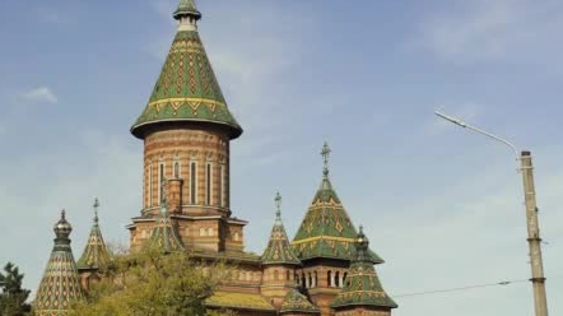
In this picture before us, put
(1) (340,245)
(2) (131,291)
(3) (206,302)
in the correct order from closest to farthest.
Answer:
1. (2) (131,291)
2. (3) (206,302)
3. (1) (340,245)

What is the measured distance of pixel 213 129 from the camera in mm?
71314

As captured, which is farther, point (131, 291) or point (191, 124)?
point (191, 124)

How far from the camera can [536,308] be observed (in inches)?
770

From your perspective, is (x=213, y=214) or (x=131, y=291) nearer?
(x=131, y=291)

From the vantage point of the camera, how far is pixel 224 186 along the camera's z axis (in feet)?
235

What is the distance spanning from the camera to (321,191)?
78363mm

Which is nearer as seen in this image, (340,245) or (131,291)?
(131,291)

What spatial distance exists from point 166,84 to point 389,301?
19.9m

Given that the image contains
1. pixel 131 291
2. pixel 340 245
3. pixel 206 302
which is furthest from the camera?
pixel 340 245

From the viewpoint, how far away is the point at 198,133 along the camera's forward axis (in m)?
71.0

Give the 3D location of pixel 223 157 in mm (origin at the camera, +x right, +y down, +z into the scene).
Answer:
(-3728, -41, 71789)

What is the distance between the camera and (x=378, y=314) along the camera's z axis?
70915mm

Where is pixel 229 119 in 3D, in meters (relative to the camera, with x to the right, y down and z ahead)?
(-3.32, -2.50, 71.85)

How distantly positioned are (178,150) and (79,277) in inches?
407

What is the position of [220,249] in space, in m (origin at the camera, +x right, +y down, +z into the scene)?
(-3.73, 5.61, 68.77)

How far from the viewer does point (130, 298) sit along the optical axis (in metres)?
44.3

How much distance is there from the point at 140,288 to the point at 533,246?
2724 centimetres

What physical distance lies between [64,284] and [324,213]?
2090cm

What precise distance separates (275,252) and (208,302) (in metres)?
6.75

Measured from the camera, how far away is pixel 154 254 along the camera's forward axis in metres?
46.7

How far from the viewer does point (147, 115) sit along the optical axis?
2821 inches

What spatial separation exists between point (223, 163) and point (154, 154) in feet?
14.6
